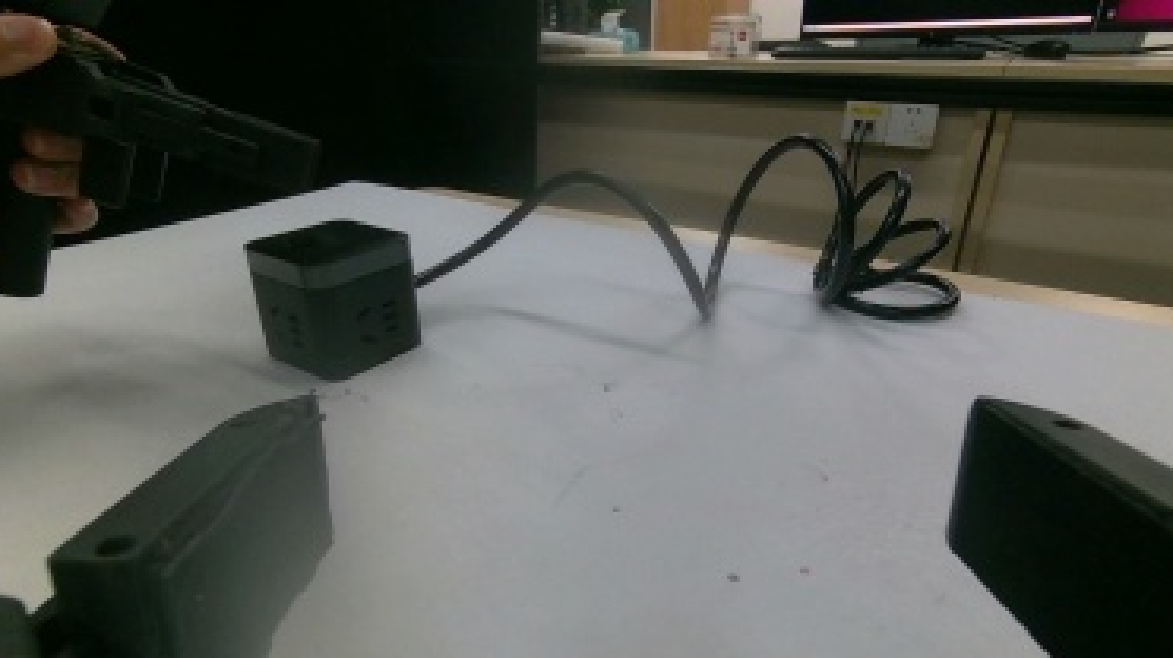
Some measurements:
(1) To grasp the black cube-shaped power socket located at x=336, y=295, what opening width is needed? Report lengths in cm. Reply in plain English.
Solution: The width across the black cube-shaped power socket located at x=336, y=295 works out to 7.4 centimeters.
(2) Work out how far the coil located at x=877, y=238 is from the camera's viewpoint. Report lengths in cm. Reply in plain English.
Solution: The range from the camera to the coil located at x=877, y=238 is 38.6 centimeters.
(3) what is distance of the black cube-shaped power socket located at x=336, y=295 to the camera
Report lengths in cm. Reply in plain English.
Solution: The camera sees the black cube-shaped power socket located at x=336, y=295 at a depth of 30.2 centimeters.
